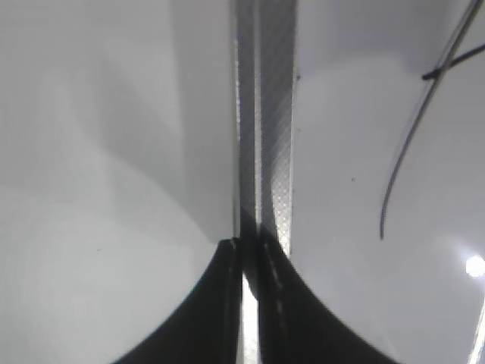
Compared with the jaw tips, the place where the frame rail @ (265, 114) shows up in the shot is higher.
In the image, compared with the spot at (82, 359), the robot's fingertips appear higher.
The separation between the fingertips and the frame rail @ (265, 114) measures 54 mm.
